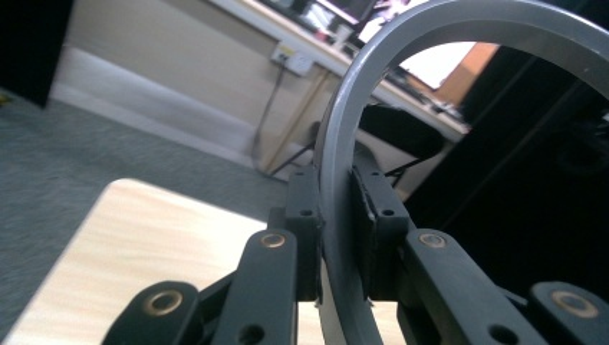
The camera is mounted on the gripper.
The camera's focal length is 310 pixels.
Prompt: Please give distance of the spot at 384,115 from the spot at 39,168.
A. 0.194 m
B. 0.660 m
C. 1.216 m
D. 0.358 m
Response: C

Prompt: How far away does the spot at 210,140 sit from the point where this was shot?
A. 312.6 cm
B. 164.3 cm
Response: B

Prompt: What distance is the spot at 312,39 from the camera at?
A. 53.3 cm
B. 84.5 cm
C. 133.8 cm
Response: C

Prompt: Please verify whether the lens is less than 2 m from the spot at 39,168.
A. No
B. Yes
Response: B

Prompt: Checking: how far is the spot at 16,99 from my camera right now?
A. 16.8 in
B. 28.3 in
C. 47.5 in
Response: C

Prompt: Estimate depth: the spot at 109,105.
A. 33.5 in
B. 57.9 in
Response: B

